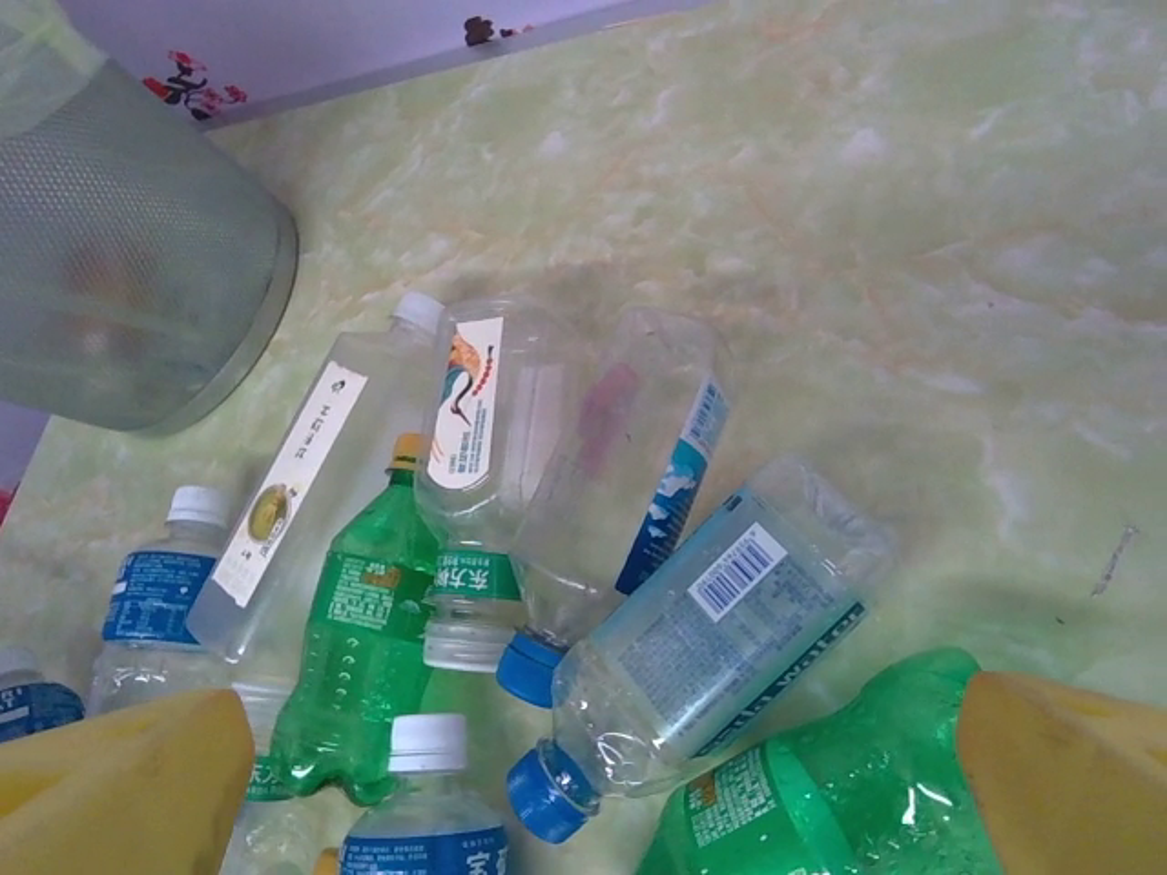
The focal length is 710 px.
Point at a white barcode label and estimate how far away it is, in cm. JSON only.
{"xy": [752, 556], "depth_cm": 23.2}
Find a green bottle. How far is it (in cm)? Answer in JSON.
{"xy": [361, 669], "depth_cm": 29.6}
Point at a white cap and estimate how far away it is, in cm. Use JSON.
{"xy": [427, 742], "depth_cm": 27.8}
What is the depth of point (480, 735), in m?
0.318
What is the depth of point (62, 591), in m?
0.505
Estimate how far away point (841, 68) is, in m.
0.354
